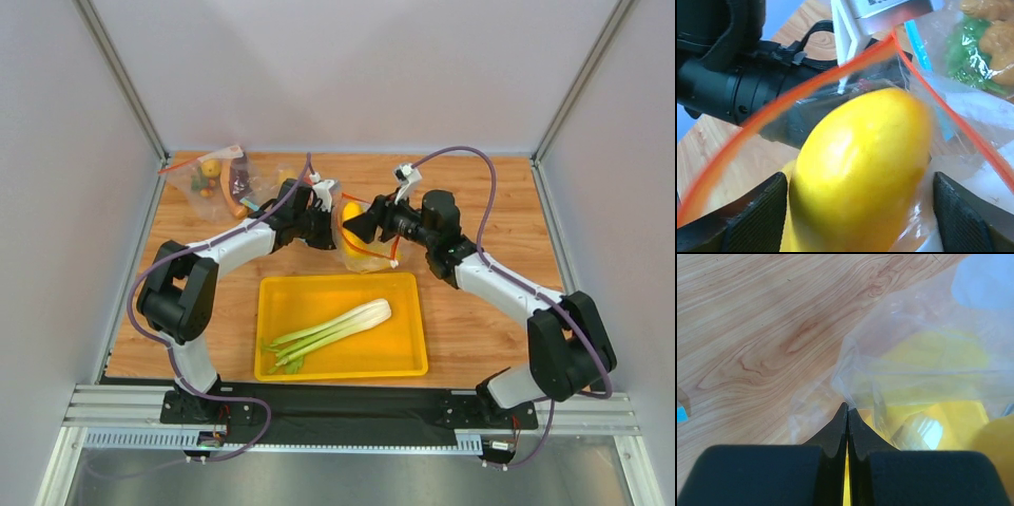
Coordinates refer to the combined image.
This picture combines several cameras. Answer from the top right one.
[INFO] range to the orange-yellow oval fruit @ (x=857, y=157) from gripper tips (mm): 27
